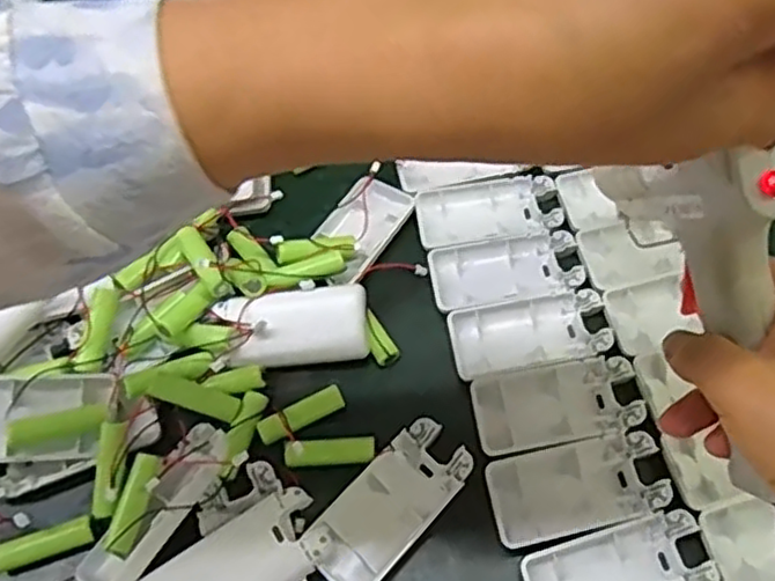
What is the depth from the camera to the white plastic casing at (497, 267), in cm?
48.7
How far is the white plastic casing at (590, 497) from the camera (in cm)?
41.2
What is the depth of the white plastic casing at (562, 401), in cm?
43.9
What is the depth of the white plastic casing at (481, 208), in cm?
51.3
